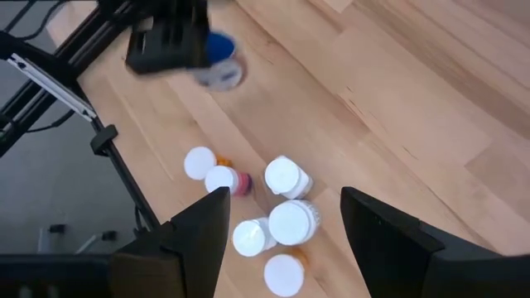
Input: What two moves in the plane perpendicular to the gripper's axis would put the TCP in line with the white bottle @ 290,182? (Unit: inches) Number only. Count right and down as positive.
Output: 0.7, 3.2
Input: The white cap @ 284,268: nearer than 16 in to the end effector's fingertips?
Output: yep
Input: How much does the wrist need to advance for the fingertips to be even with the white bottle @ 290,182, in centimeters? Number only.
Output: 17.4
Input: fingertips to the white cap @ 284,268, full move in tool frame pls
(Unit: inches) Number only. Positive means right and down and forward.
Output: 0.5, 6.8, 5.5
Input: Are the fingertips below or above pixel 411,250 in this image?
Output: above
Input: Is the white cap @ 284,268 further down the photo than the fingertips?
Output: yep
